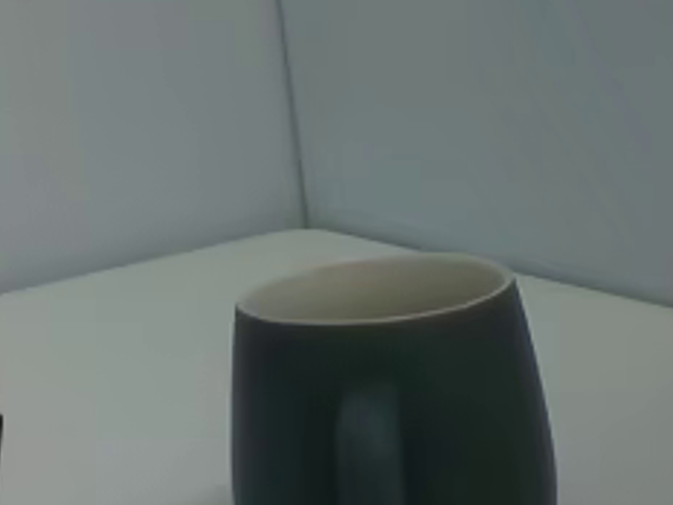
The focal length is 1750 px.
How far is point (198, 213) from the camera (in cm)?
99.3
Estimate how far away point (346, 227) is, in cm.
98.8
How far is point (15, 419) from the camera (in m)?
0.706
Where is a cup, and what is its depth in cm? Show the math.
Location: (395, 439)
Endpoints: (232, 464), (549, 426)
Apparent span = √((549 - 232)² + (464 - 426)²) = 319 px
Actual span ≈ 9.1 cm
Distance = focal length · actual span / apparent span = 1750 · 9.1 / 319 = 49.9 cm
